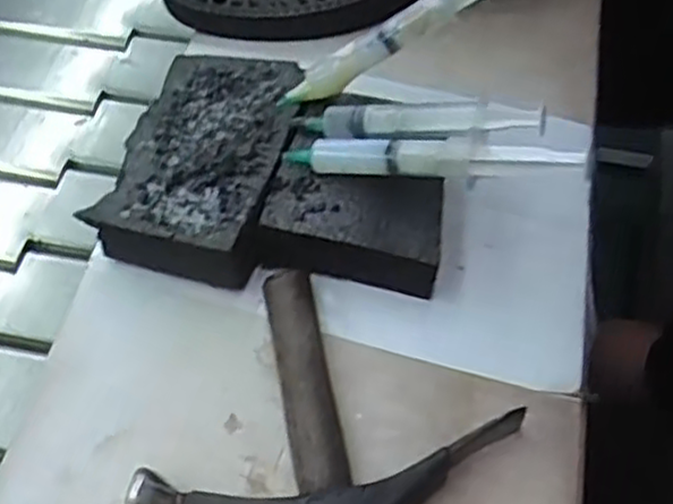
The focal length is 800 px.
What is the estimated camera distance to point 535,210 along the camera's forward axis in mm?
418

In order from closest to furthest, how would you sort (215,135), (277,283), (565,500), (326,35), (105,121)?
(565,500)
(277,283)
(215,135)
(326,35)
(105,121)

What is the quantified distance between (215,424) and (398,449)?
0.08 metres

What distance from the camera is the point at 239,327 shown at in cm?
38.4

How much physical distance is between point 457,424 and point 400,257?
0.08 m

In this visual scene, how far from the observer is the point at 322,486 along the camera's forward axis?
1.064ft

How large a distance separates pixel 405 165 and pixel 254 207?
0.244ft

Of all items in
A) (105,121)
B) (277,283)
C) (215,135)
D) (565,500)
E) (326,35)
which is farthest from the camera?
(105,121)

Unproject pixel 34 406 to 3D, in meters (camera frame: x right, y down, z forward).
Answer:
(-0.138, 0.071, 0.363)

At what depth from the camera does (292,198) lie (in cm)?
38.8

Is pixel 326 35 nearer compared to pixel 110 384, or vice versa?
pixel 110 384

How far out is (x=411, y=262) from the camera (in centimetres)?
37.1

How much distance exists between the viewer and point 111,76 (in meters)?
0.56

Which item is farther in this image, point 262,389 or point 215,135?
point 215,135

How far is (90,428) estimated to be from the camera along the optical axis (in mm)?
357

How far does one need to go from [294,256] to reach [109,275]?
97 millimetres

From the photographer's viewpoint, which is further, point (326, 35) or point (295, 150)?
point (326, 35)

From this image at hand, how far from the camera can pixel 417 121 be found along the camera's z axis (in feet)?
1.27

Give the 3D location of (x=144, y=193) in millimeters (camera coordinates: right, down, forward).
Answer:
(-94, -29, 393)

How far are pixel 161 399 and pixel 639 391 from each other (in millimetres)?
567

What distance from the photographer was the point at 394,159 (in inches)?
14.72

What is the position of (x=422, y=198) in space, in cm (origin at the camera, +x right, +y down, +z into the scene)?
(4.1, -2.5, 38.3)

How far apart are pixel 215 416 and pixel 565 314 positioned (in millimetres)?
181
